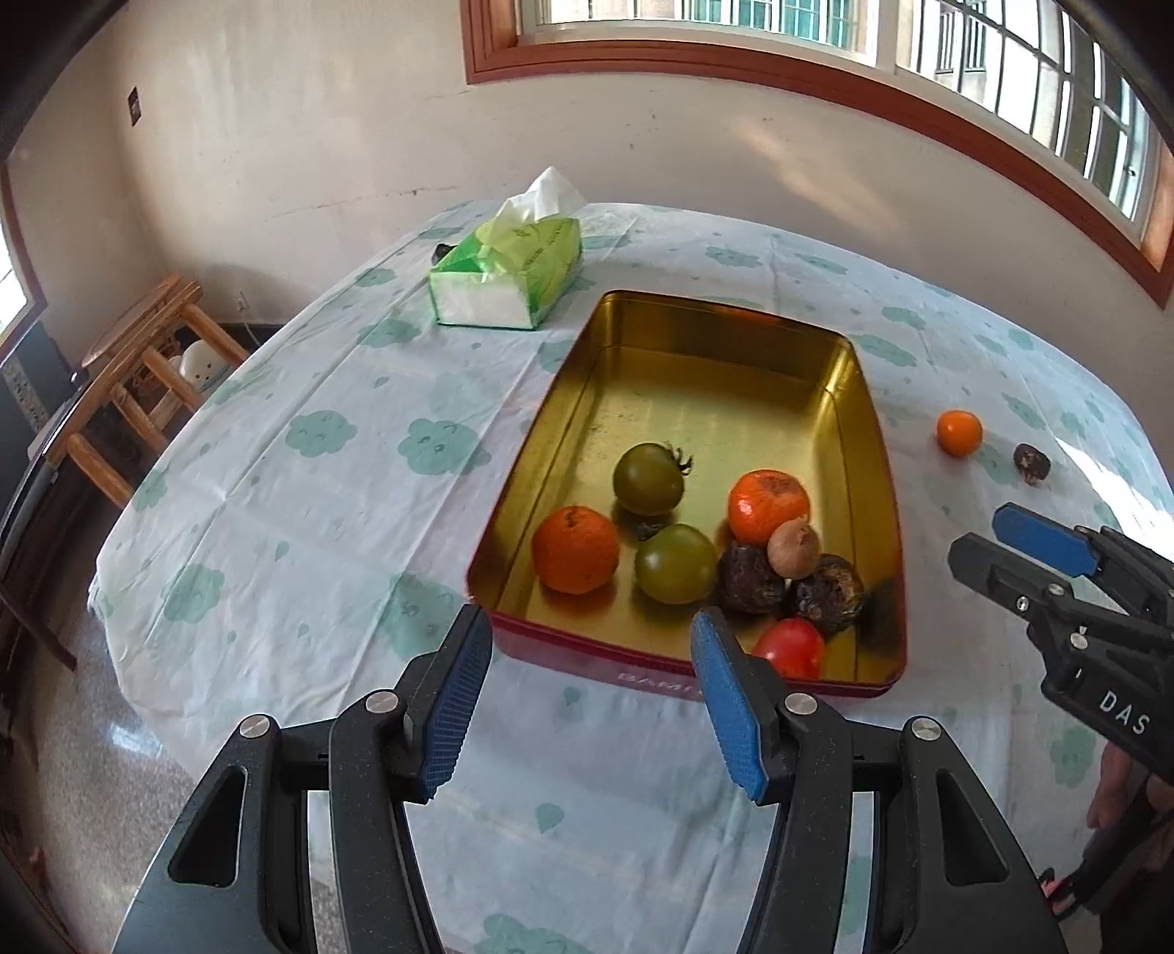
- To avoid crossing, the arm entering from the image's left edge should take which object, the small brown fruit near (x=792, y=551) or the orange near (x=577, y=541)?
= the orange
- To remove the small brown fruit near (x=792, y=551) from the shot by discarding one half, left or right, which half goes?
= right
